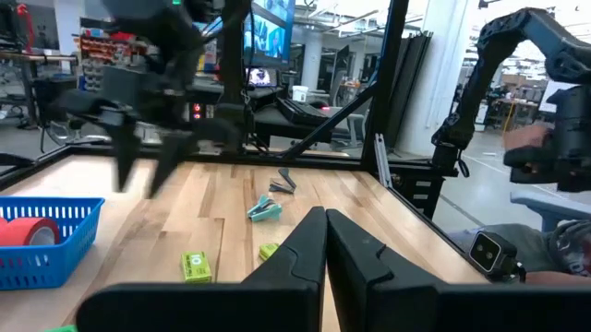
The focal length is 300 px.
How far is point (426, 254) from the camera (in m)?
0.459
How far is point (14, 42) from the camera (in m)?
2.943
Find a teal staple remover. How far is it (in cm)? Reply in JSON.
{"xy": [268, 210], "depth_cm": 51.5}
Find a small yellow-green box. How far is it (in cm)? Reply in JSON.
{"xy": [194, 259], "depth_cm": 36.3}
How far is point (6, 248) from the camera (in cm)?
28.7
